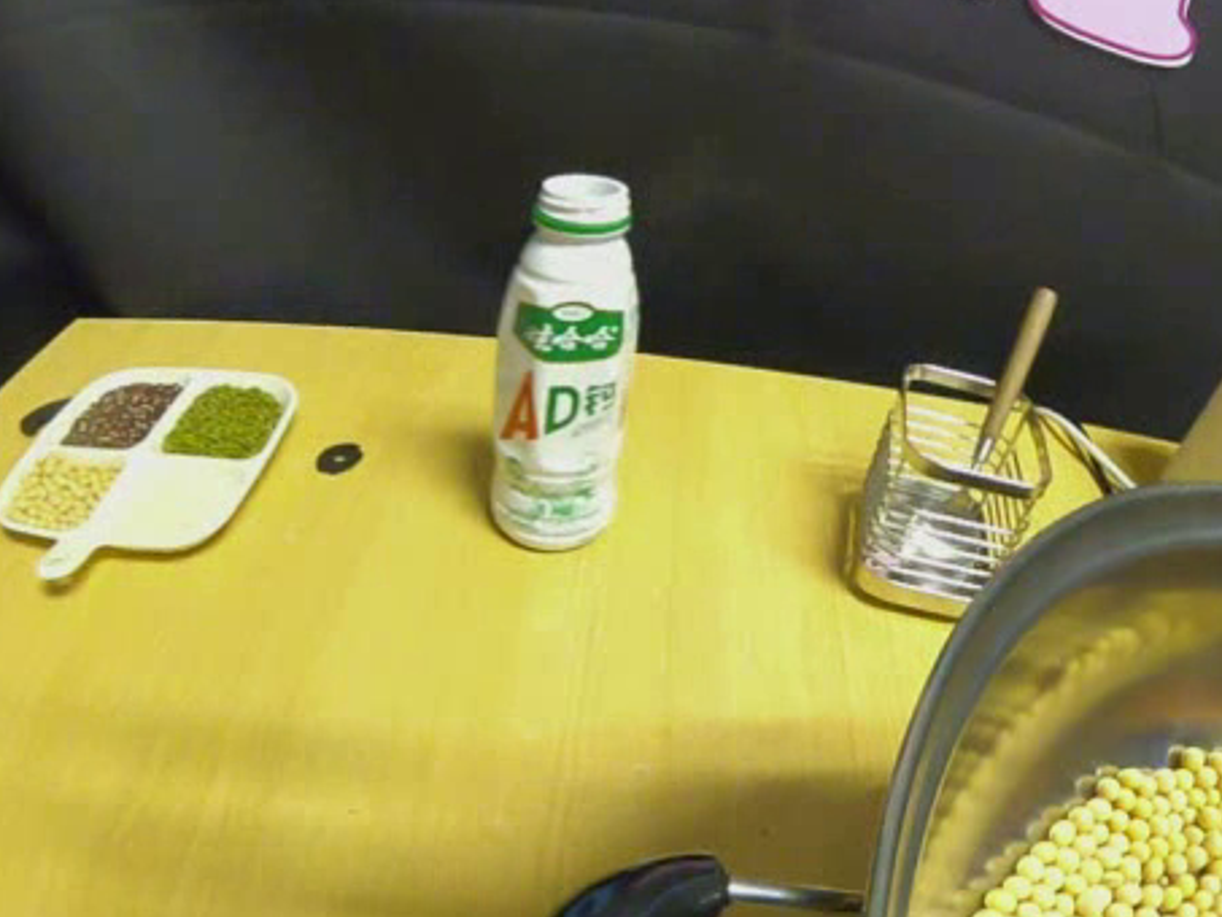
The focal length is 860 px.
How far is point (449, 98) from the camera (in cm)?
47.4
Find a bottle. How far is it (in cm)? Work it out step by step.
Pixel: (567, 365)
Endpoints: (498, 359), (633, 366)
Apparent size = √((633 − 498)² + (366 − 359)²) = 135 px
Real size ≈ 6.0 cm
Distance from the camera = focal length × real size ÷ apparent size = 860 × 6.0 ÷ 135 = 38.2 cm
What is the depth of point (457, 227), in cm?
54.9
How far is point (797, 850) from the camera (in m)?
0.338
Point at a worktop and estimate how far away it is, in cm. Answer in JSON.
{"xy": [144, 837], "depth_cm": 27.1}
